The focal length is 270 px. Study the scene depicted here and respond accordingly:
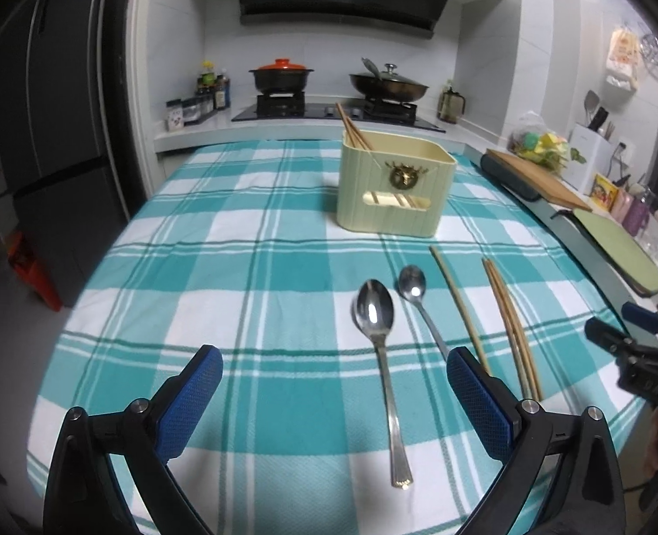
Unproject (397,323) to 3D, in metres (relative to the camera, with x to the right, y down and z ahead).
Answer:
(0.071, 0.058, 0.268)

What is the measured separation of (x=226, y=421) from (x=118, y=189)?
0.888 meters

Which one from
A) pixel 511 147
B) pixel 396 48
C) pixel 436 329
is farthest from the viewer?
pixel 396 48

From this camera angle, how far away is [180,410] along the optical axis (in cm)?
7.0

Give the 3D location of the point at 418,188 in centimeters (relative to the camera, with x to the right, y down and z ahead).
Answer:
(12.1, -10.8, 34.1)

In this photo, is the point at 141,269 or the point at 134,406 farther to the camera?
the point at 141,269

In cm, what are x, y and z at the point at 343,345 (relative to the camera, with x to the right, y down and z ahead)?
(1.3, 7.4, 24.7)

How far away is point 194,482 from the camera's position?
0.135 meters

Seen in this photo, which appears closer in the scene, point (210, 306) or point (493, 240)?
point (210, 306)

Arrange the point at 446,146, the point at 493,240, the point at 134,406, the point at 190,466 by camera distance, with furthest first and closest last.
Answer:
the point at 446,146
the point at 493,240
the point at 190,466
the point at 134,406

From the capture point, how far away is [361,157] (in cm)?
31.9

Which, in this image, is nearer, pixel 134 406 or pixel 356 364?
pixel 134 406

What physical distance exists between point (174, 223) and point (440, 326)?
0.413 meters

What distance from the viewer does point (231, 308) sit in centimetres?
27.2

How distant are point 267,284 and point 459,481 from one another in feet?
0.908

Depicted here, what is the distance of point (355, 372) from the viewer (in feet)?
0.742

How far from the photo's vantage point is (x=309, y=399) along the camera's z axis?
20.4 cm

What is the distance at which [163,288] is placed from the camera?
11.20 inches

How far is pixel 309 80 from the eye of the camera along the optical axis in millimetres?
1069

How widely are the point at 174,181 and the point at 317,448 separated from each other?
1.941 ft

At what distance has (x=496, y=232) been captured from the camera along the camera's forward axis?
0.426 m

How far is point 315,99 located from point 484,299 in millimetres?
1202

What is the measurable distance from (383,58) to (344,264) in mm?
1233
